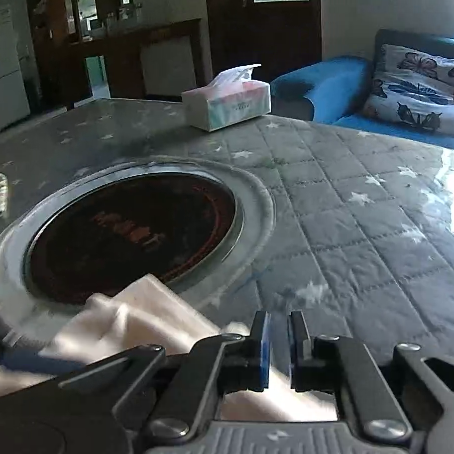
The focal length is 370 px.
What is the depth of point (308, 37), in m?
2.10
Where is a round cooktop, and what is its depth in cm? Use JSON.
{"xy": [133, 229], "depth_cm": 35.2}
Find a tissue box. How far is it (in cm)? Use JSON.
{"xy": [227, 98], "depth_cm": 52.9}
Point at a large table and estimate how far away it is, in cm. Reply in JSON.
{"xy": [450, 244], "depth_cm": 30.2}
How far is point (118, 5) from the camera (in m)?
2.73
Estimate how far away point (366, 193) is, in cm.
37.6
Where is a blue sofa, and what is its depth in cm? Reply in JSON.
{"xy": [326, 85], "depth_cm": 133.6}
